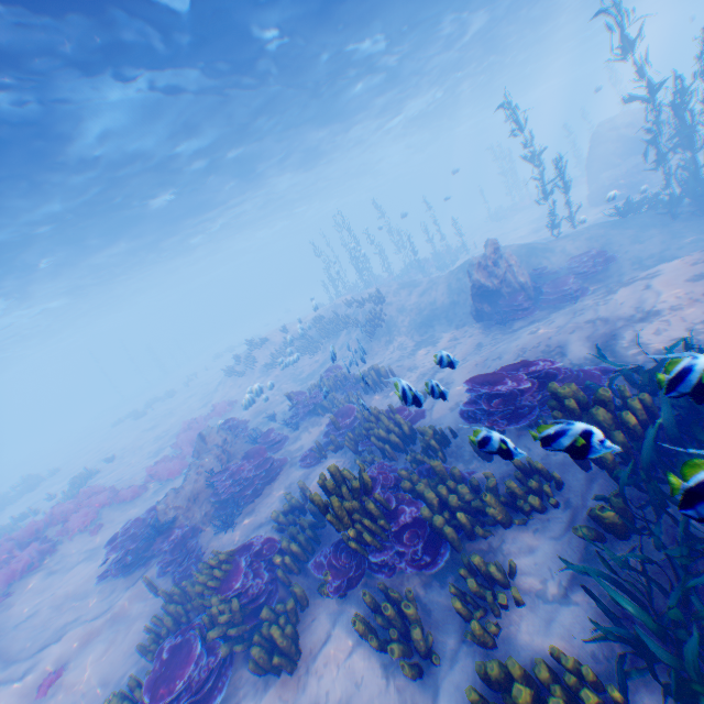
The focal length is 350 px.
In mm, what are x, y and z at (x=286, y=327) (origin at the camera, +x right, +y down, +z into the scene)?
(-4497, -1701, 24188)

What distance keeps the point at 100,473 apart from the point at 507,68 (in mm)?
47646

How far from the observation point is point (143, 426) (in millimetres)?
27562

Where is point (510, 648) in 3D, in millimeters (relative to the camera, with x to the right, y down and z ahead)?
(1880, 3507, 4164)

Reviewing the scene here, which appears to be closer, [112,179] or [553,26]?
[112,179]

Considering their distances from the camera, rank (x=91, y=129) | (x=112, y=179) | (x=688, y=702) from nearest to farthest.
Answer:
(x=688, y=702), (x=91, y=129), (x=112, y=179)

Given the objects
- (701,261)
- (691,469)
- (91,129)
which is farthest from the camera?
(91,129)

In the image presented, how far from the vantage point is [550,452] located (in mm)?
5660

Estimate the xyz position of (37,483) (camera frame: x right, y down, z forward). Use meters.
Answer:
(-23.52, 9.84, 26.36)

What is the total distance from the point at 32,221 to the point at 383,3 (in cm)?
1805

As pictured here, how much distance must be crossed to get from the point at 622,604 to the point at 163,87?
17.1 m

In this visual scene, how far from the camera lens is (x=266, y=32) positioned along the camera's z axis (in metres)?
12.1

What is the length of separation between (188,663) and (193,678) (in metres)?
0.29

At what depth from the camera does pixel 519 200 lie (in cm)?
3772

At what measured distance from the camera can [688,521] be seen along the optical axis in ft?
12.3

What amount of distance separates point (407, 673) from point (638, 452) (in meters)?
4.05

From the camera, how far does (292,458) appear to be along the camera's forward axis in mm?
11742

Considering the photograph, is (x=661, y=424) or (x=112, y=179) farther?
(x=112, y=179)

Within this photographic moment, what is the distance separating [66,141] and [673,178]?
837 inches

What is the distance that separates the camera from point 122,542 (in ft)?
32.8

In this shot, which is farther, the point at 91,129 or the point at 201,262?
the point at 201,262

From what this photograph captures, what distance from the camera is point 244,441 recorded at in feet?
43.5

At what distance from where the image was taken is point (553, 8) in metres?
24.2
